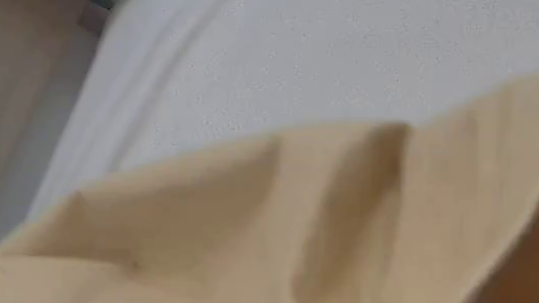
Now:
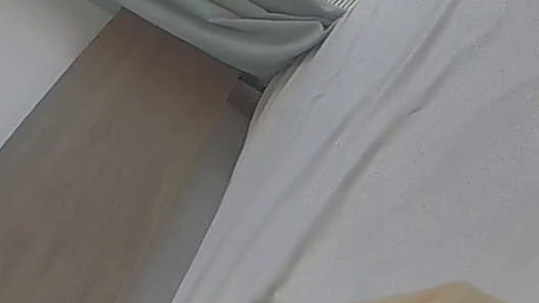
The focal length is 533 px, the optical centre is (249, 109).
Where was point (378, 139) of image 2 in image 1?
[197, 31]
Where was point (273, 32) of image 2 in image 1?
out of view
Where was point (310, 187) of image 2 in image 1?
[139, 90]
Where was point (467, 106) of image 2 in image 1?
out of view
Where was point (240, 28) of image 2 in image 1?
out of view
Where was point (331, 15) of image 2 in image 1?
out of view
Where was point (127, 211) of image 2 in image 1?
out of view
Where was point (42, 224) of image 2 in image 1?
out of view
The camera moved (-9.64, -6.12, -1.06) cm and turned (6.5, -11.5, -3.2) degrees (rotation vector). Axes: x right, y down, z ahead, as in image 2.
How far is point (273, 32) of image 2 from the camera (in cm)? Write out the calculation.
In image 1: out of view, so can't triangulate
Depth by eye ≈ 134.1 cm
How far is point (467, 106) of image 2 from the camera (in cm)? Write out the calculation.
In image 1: out of view, so can't triangulate
Depth by eye ≈ 54.9 cm
